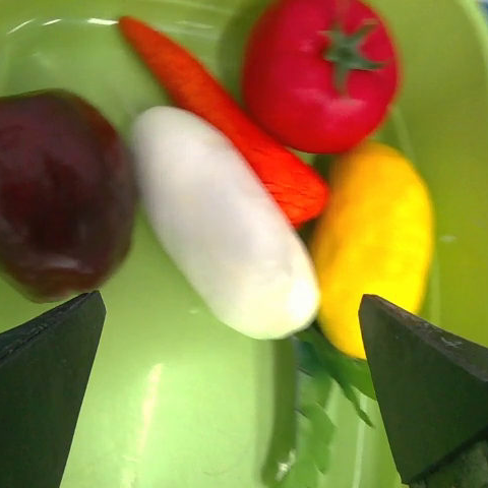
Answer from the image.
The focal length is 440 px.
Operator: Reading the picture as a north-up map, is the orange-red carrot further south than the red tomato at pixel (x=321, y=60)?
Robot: Yes.
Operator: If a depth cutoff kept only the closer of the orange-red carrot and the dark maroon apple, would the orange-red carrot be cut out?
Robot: Yes.
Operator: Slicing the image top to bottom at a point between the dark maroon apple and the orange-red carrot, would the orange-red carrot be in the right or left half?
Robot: Right.
